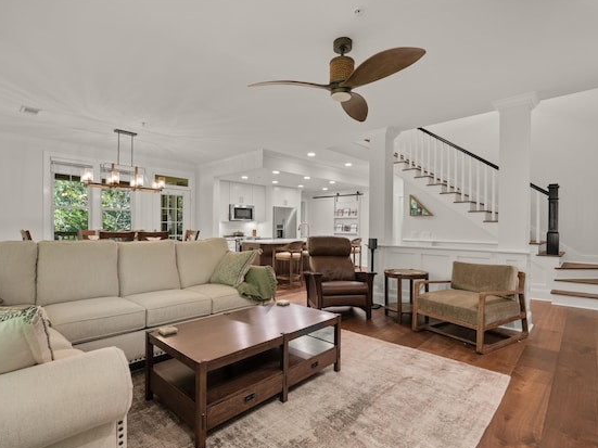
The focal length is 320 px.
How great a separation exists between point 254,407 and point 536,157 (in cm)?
664

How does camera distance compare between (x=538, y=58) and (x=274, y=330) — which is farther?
(x=538, y=58)

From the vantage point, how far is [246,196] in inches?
343

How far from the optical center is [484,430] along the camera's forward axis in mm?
1871

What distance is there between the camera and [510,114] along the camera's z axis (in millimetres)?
3929

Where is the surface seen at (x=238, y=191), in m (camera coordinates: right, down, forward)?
(-1.62, -0.87, 8.50)

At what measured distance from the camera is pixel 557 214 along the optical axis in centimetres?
512

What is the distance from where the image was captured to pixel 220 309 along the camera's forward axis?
318 cm

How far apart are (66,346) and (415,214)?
19.7 ft

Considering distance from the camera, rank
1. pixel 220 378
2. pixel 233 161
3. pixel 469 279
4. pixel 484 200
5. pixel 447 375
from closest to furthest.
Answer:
pixel 220 378, pixel 447 375, pixel 469 279, pixel 484 200, pixel 233 161

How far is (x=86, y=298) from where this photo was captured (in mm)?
2826

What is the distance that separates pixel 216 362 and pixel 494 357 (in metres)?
2.55

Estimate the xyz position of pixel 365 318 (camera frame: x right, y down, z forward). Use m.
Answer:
(0.85, 1.22, 4.13)

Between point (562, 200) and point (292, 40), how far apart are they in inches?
230

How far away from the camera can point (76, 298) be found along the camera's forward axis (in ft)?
9.14

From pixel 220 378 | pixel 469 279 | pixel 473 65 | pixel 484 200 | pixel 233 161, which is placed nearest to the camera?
pixel 220 378

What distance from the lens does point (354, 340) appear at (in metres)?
3.30

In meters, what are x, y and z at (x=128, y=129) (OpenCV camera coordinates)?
(-2.82, -1.56, 5.27)

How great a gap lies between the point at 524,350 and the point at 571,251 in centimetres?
384

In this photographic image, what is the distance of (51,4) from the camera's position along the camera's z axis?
2.28 meters

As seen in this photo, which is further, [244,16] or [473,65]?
[473,65]

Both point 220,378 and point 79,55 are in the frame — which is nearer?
point 220,378

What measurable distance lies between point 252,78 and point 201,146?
3302 mm
